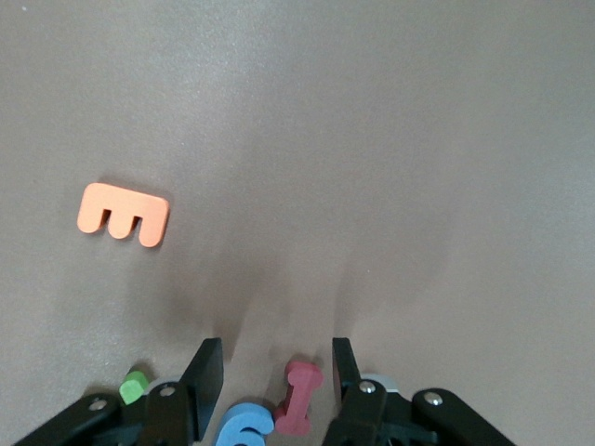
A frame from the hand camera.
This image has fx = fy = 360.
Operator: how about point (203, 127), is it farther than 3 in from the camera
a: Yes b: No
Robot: a
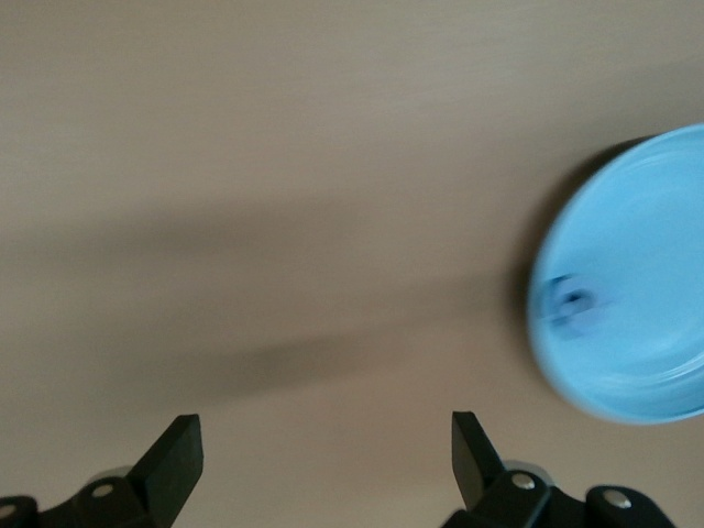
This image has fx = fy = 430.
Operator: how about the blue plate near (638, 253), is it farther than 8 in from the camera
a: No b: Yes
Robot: b
